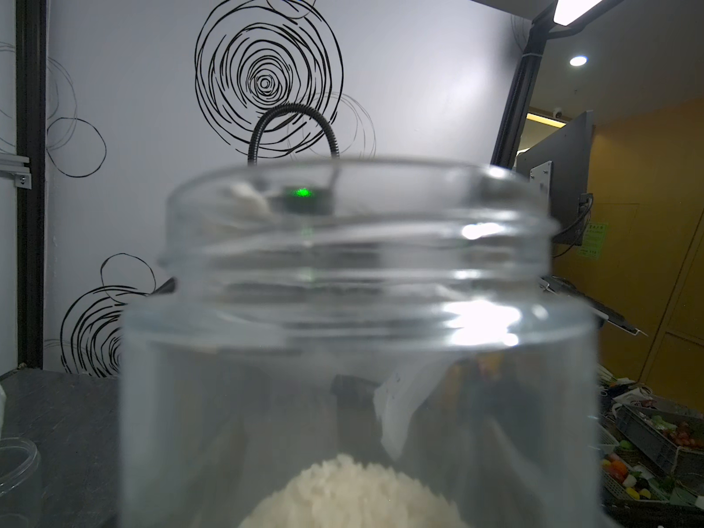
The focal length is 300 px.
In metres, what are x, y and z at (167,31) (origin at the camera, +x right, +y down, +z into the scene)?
(-0.380, -0.449, 0.614)

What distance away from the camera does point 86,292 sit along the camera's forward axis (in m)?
0.689

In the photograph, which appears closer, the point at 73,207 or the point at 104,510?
the point at 104,510

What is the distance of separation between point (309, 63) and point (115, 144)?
452 millimetres

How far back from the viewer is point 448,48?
662 mm

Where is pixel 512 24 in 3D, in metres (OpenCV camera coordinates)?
(0.361, -0.503, 0.662)

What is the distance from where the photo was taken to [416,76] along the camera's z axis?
66.7cm

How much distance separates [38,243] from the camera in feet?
2.120

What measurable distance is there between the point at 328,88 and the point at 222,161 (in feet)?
0.923

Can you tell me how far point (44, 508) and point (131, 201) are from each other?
0.523 meters

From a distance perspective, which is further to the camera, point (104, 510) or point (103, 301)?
point (103, 301)

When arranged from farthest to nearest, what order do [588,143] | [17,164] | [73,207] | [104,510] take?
1. [73,207]
2. [17,164]
3. [588,143]
4. [104,510]

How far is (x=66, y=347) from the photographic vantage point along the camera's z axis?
0.707 meters

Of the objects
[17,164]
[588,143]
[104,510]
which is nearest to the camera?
[104,510]

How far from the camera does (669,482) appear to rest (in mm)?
1626

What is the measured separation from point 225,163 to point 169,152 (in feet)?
0.389

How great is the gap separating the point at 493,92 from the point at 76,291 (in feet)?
3.489

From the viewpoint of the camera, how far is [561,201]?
0.592 m

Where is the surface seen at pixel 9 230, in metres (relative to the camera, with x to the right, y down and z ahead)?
(-0.705, -0.065, 0.609)

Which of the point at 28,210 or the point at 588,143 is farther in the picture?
the point at 28,210

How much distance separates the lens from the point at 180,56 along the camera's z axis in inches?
24.53

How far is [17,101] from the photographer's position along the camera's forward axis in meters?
0.586

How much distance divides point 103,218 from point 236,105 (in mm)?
383
